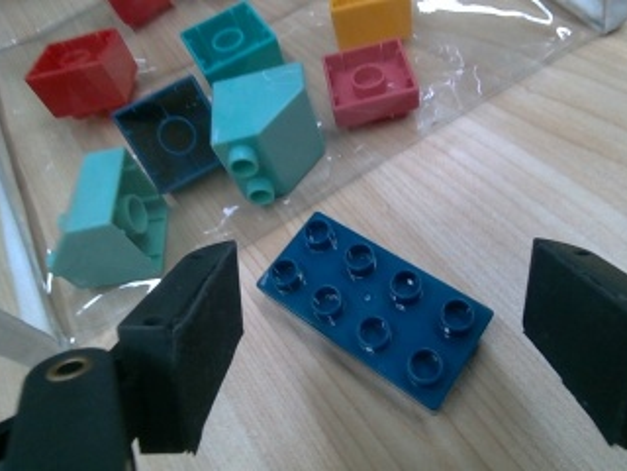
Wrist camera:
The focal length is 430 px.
(1) If a crop box centered on the teal block at pixel 108,252 were slid until it was centered on the dark blue brick at pixel 390,314, would it slide right or left?
Solution: right
(2) Facing the camera, which way do I nudge the teal block at pixel 108,252 so it gets nearer the dark blue brick at pixel 390,314, my right or left?
Solution: left
